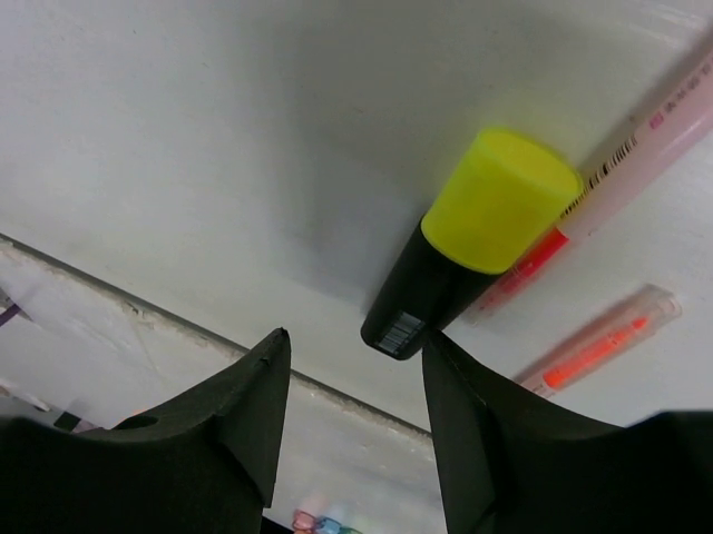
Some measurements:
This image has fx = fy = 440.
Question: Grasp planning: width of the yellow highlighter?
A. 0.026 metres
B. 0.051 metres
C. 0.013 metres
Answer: A

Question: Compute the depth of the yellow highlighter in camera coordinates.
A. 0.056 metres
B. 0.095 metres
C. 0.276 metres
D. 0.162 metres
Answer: B

